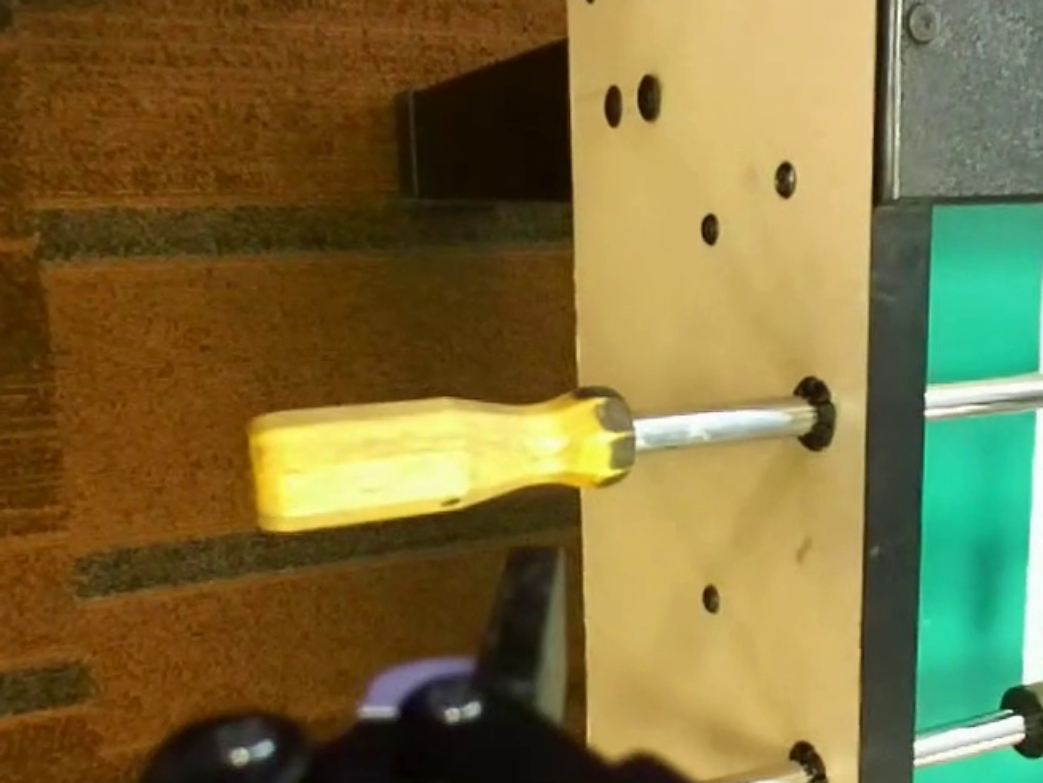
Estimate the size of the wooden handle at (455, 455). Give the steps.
Real size ≈ 12.4 cm
Edges: (254, 474), (632, 440)
Size in pixels = √((632 − 254)² + (474 − 440)²) = 380 px
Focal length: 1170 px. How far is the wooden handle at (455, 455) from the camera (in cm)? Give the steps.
Depth = focal length × real size ÷ size in pixels = 1170 × 12.4 ÷ 380 = 38.2 cm
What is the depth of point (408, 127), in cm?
116.9
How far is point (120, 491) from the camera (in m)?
1.133
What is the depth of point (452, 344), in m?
1.245
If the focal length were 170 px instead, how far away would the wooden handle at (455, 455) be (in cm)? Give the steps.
Depth = focal length × real size ÷ size in pixels = 170 × 12.4 ÷ 380 = 5.5 cm
